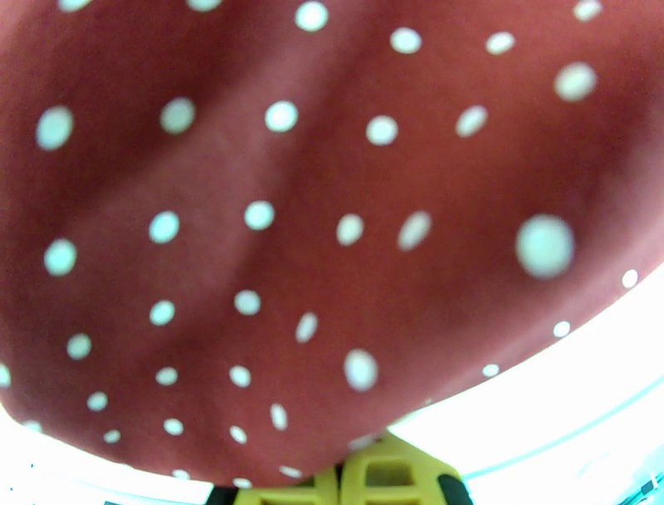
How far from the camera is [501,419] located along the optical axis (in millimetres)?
95

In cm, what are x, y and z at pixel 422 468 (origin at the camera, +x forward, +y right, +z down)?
(6.2, 1.8, 4.4)

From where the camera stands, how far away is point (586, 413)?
0.331 feet

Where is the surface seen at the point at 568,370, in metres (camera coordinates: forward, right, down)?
(0.084, 0.072, 0.034)

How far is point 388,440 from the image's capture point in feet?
0.24

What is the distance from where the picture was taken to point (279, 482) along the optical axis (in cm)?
5.9

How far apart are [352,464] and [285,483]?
15 millimetres

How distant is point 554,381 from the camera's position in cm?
8.7

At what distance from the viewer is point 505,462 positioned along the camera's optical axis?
0.381ft

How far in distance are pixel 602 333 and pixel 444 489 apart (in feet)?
0.21

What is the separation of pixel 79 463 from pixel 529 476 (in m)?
0.28

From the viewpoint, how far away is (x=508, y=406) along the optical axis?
3.60 inches

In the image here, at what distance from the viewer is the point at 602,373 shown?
8.7 centimetres

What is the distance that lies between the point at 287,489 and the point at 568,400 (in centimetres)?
9.9

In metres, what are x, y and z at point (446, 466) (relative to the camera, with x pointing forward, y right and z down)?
(0.063, 0.024, 0.045)

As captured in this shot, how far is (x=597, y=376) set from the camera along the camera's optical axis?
0.288 feet
